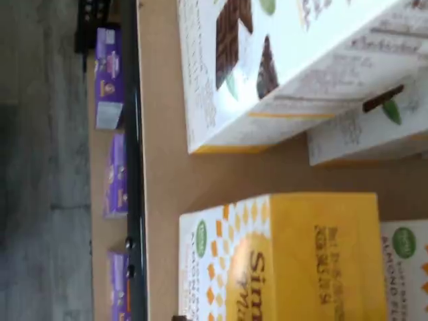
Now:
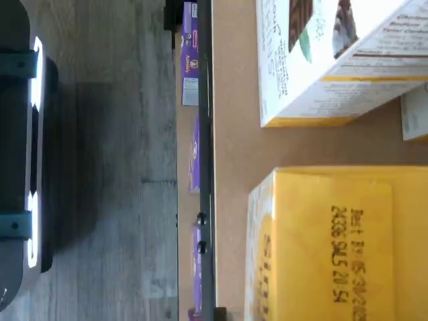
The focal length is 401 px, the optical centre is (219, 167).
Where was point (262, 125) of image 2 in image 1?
[190, 151]
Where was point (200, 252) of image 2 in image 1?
[128, 276]
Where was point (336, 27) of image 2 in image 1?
[260, 74]
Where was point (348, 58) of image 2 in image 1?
[270, 99]
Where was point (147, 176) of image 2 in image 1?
[57, 202]
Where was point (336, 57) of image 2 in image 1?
[259, 98]
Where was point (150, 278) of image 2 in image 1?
[63, 310]
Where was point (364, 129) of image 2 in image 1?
[278, 155]
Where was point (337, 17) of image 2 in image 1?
[261, 66]
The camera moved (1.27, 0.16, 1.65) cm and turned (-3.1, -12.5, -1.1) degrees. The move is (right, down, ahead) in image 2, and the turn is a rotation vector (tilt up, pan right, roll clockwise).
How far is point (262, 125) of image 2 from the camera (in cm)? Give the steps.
In image 1: (190, 151)
Lens distortion: small
Without the rotation = (190, 151) rotated by (3.1, 12.5, 1.1) degrees = (279, 129)
Shift in x = 279 - 262 = 17 px
Pixels from centre = 279 - 219 = 60 px
Depth = (focal length * move right - pixels from centre * move ahead) / shift = (401 * 1.27 - 60 * 1.65) / 17 = (509.27 - 99) / 17 = 410.27 / 17 = 24.1 cm
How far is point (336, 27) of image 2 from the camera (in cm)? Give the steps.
In image 1: (260, 74)
Lens distortion: small
Without the rotation = (260, 74) rotated by (3.1, 12.5, 1.1) degrees = (355, 47)
Shift in y = 47 - 27 = 20 px
Pixels from centre = 47 - 167 = -120 px
Depth = (focal length * move down - pixels from centre * move ahead) / shift = (401 * 0.16 - (-120) * 1.65) / 20 = (64.16 - (-198)) / 20 = 262.16 / 20 = 13.1 cm
